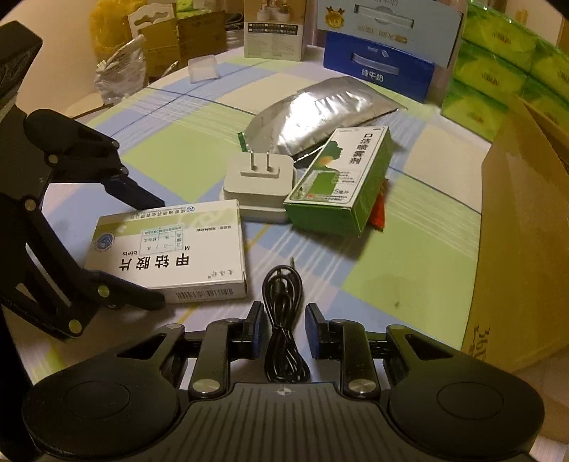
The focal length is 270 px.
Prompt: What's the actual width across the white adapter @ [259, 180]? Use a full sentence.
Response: The breadth of the white adapter @ [259, 180] is about 5.5 cm.

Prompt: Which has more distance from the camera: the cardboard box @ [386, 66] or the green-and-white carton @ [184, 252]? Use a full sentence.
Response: Looking at the green-and-white carton @ [184, 252] and the cardboard box @ [386, 66], the one further back is the cardboard box.

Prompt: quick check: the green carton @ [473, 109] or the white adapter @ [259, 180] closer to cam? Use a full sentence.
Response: In the comparison between the green carton @ [473, 109] and the white adapter @ [259, 180], the closer to the camera is the white adapter.

